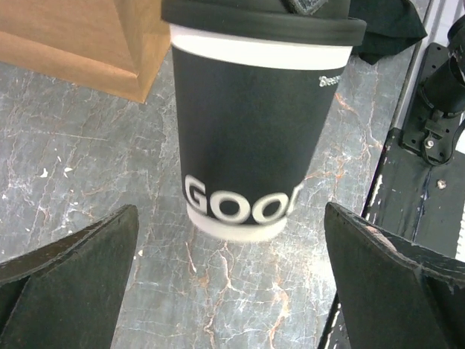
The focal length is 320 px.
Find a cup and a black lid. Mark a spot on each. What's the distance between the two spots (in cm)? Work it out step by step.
Cup: pixel (260, 60), depth: about 10.7 cm
Black lid: pixel (280, 27), depth: about 10.1 cm
Difference across the image: about 1.0 cm
Depth difference = 10.7 - 10.1 = 0.6 cm
Total distance = sqrt(difference across the image^2 + depth difference^2) = sqrt(1.0^2 + 0.6^2) = 1.2 cm
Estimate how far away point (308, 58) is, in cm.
10.8
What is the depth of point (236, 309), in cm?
33.4
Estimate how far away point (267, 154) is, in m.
0.128
